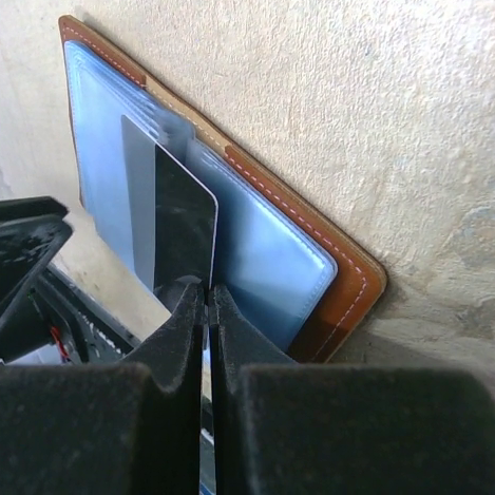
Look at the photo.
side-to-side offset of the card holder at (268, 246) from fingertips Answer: 1.7 centimetres to the right
